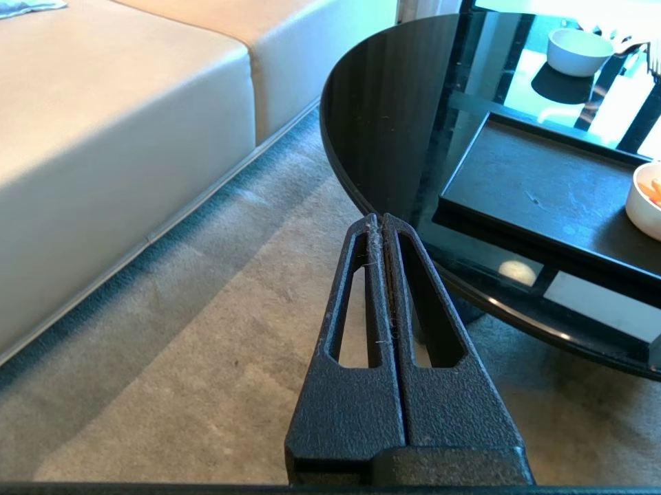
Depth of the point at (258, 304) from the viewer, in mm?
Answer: 987
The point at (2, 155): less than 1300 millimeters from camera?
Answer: Yes.
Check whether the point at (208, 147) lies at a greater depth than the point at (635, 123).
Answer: Yes.
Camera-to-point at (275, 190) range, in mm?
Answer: 1241
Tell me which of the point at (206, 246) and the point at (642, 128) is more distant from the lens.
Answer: point at (206, 246)
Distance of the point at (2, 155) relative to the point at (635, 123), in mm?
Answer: 980
